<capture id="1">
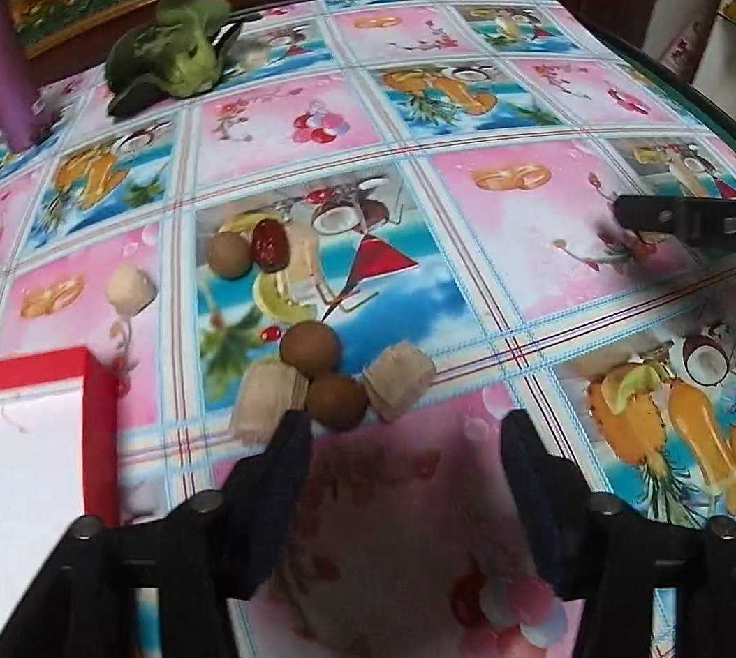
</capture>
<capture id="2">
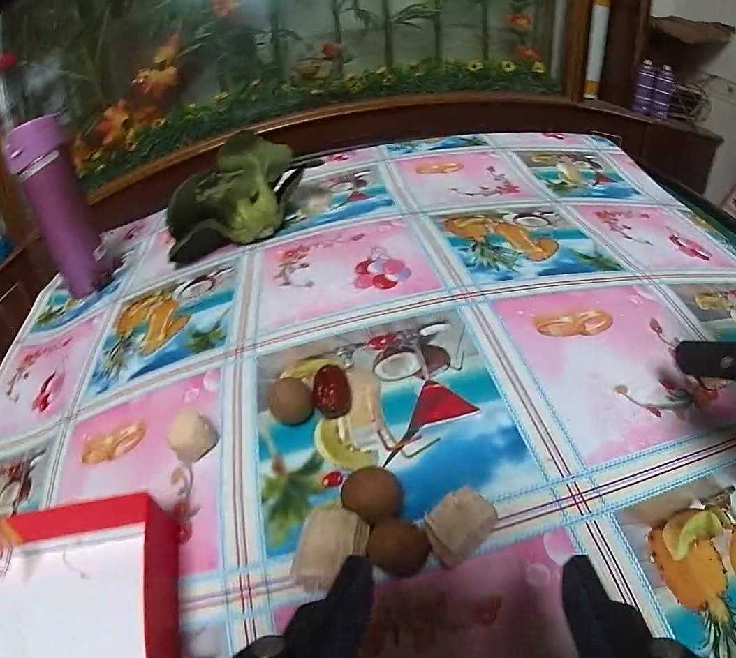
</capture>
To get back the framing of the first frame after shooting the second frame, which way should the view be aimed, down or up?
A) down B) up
A
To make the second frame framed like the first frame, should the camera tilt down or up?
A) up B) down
B
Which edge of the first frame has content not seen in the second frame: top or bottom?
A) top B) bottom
B
